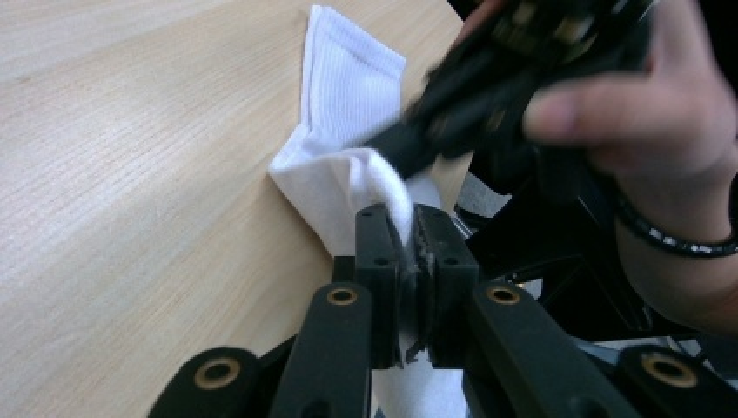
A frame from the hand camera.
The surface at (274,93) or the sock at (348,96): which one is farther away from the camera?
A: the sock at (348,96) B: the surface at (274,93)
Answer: A
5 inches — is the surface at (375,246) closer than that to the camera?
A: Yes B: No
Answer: A
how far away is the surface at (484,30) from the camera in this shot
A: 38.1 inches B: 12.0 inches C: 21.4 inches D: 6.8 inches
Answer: D
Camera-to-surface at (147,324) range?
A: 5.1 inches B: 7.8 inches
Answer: A
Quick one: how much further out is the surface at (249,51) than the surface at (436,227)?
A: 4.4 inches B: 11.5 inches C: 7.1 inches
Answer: A
